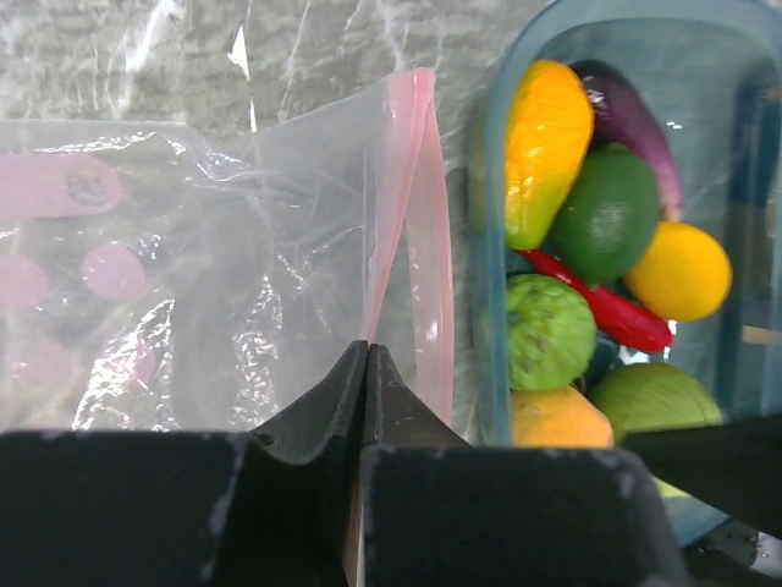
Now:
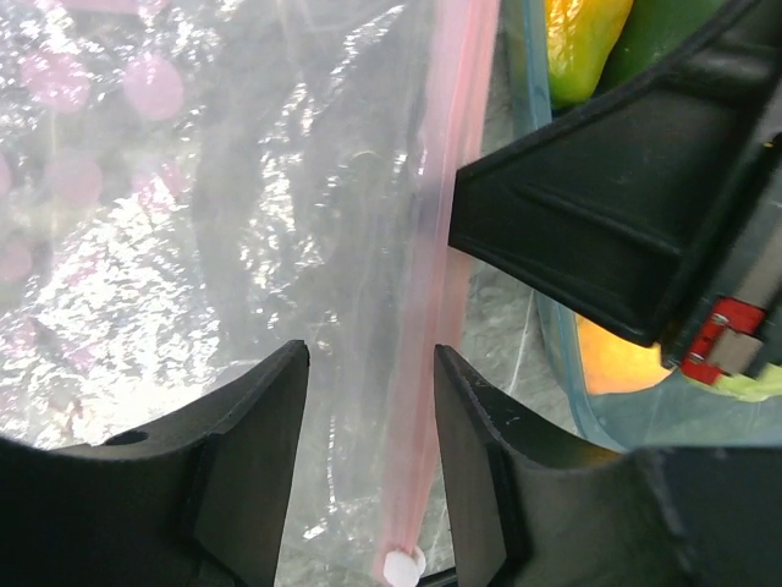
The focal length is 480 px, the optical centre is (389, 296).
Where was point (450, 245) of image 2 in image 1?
moved
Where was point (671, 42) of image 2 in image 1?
[609, 210]
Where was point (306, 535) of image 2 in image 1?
out of view
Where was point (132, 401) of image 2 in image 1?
hidden
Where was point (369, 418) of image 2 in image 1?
hidden
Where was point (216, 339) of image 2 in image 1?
hidden
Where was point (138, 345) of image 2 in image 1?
hidden
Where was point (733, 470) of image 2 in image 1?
on the gripper
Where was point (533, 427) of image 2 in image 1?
on the gripper
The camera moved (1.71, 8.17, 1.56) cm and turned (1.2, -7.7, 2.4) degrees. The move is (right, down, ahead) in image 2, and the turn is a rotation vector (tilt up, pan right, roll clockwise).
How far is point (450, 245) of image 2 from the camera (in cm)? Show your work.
Match in image 1: it moved, so can't triangulate
Depth by eye ~ 15.0 cm
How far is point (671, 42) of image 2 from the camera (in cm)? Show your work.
Match in image 1: (609, 210)
Lens distortion: small
Without the rotation = (609, 210) rotated by (-1.2, 7.7, -2.4) degrees = (688, 203)
Parallax in y = 203 - 42 = 161 px
Pixels from centre = 203 - 296 = -93 px
Depth = (focal length * move down - pixels from centre * move ahead) / parallax = (480 * 8.17 - (-93) * 1.56) / 161 = (3921.6 - (-145.08)) / 161 = 4066.68 / 161 = 25.3 cm
